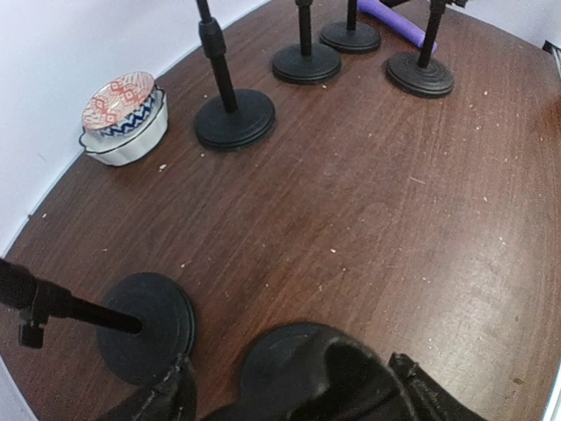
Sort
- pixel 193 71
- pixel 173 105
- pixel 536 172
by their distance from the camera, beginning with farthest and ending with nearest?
pixel 193 71 → pixel 173 105 → pixel 536 172

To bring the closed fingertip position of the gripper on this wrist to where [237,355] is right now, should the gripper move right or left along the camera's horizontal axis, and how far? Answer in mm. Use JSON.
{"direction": "left", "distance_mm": 46}

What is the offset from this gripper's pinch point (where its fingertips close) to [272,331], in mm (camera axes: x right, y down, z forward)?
(-16, 46, 157)

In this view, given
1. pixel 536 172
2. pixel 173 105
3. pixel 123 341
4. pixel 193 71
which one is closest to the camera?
pixel 123 341

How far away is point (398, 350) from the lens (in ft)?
0.763

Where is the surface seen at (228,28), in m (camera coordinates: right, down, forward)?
(-0.126, -0.401, 0.525)

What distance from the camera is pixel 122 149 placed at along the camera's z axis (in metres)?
0.329

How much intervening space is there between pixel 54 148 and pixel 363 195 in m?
0.475

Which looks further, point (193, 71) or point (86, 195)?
point (193, 71)

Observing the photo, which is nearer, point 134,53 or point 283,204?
point 283,204

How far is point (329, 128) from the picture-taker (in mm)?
358

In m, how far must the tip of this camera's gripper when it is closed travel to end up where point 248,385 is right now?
0.153

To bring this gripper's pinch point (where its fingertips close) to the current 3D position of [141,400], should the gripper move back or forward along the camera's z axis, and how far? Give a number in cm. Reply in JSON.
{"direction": "back", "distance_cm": 3.3}

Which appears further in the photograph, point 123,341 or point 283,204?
point 283,204

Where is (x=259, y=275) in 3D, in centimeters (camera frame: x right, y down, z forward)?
(-2.8, 5.4, 27.7)

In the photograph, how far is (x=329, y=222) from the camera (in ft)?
0.974

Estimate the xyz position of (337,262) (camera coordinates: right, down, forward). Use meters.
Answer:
(0.046, 0.041, 0.277)

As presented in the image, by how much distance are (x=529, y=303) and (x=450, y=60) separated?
1.382ft

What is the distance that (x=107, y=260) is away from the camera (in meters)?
0.298

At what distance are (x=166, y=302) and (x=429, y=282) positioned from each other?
9.84 inches

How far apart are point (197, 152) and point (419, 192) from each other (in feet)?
0.892

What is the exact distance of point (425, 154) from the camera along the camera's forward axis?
32.8 cm

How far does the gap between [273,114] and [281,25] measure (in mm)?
291

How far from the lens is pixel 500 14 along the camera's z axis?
49.8 centimetres

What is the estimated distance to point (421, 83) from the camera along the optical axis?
0.371 metres

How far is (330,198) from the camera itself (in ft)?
1.016

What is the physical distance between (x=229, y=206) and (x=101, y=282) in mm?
174
